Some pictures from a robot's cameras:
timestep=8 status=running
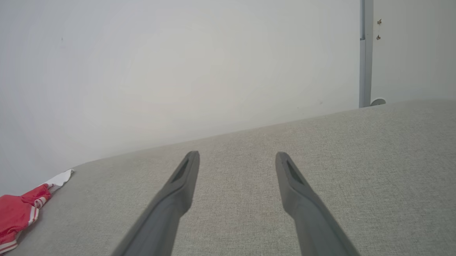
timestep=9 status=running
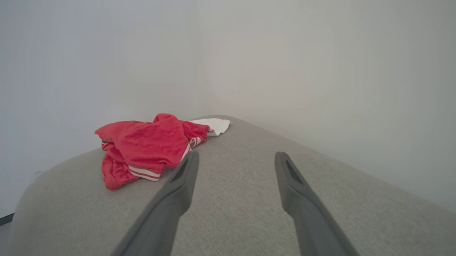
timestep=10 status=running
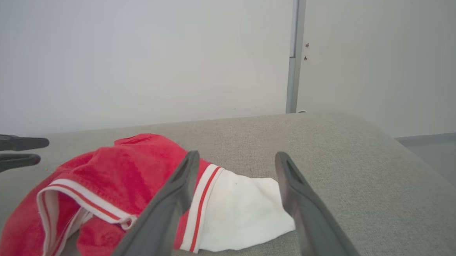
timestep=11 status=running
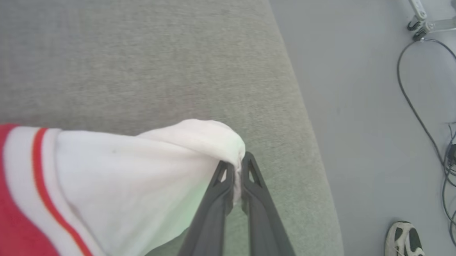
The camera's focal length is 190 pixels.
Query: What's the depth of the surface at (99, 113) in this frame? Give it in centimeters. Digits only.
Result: 13.3
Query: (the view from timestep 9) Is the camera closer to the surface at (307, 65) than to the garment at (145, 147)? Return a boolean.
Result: False
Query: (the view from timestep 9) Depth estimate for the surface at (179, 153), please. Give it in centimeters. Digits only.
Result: 34.6
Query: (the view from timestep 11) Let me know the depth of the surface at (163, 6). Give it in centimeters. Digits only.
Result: 16.9
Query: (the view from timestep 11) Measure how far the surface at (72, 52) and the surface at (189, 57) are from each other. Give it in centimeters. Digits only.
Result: 8.4
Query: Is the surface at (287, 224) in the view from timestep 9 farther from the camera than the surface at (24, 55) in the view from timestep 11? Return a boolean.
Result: True
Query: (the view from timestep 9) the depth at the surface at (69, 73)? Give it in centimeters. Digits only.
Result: 75.8
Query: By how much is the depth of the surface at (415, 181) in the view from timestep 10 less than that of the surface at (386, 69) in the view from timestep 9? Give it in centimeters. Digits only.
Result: 11.1
